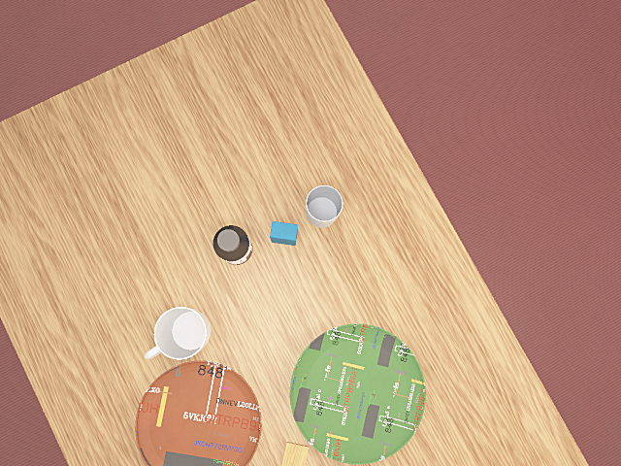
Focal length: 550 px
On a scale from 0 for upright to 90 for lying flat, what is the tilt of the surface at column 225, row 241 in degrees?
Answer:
About 90 degrees.
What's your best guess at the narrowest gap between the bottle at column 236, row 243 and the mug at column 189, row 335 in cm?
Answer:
About 8 centimetres.
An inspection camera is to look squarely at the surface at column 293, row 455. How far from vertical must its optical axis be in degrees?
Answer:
About 0 degrees.
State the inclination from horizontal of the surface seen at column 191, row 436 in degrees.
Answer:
About 0 degrees.
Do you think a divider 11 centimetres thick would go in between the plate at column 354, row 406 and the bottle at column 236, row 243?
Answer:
Yep.
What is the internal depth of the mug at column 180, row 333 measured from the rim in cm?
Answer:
About 8 centimetres.
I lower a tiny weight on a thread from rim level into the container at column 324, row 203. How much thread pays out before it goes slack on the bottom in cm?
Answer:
About 7 centimetres.
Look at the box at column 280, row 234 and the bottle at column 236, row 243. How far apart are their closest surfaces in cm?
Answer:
About 3 centimetres.
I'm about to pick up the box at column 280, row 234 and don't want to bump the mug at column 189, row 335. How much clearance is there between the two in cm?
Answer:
About 15 centimetres.
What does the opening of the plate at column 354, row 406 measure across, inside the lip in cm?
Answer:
About 20 centimetres.
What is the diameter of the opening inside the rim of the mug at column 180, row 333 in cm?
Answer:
About 7 centimetres.
